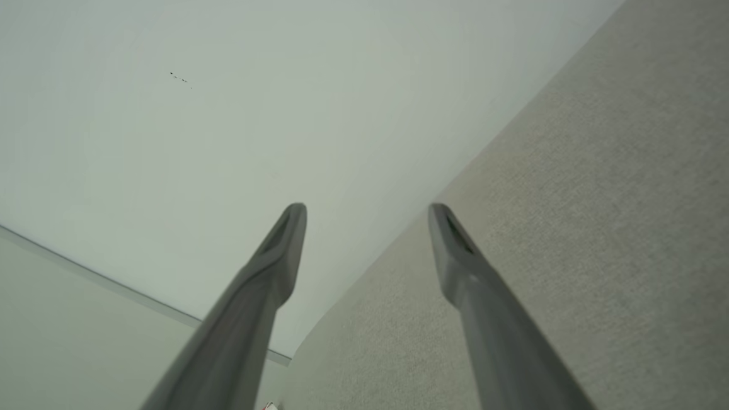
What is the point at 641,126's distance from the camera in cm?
21.7

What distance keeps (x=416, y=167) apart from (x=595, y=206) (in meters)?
0.437

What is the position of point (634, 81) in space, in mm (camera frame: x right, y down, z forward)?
(225, -103, 244)

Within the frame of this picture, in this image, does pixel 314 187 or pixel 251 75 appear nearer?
pixel 251 75

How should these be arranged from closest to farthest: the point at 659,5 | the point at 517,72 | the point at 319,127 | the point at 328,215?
1. the point at 659,5
2. the point at 517,72
3. the point at 319,127
4. the point at 328,215

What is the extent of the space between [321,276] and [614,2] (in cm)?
83.8

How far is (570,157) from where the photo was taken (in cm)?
26.3

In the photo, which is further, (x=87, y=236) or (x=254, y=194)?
(x=87, y=236)

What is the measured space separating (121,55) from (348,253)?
0.653m

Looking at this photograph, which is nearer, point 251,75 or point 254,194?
point 251,75

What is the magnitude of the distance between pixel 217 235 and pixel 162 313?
0.450 metres

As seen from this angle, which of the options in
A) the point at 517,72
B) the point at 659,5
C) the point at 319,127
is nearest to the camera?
the point at 659,5

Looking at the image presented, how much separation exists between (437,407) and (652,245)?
19.7 centimetres

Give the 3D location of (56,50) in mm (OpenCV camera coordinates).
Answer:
(-639, -320, 593)

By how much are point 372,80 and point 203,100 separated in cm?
35.2

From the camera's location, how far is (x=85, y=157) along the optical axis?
29.39 inches

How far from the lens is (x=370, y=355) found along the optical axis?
1.292ft

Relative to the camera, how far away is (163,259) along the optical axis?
93.3cm

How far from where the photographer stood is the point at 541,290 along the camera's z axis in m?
0.224

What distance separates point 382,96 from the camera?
57.0 centimetres

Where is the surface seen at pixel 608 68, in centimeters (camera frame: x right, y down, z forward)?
(23.4, -13.1, 28.2)

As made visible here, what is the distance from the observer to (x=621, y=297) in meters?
0.176

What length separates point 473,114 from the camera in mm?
567
